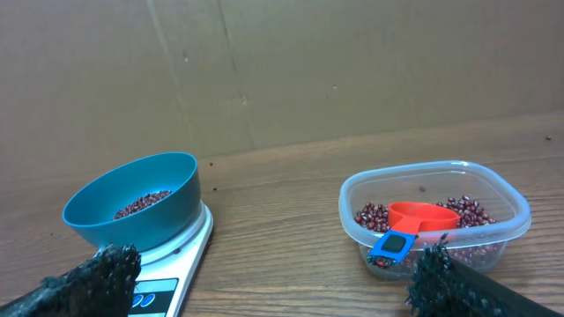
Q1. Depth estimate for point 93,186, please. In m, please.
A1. 0.401m

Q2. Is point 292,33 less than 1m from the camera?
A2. Yep

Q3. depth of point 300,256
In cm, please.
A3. 33.9cm

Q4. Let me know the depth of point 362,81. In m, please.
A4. 0.558m

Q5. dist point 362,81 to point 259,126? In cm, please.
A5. 23.2cm

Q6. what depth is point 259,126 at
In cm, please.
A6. 62.7cm

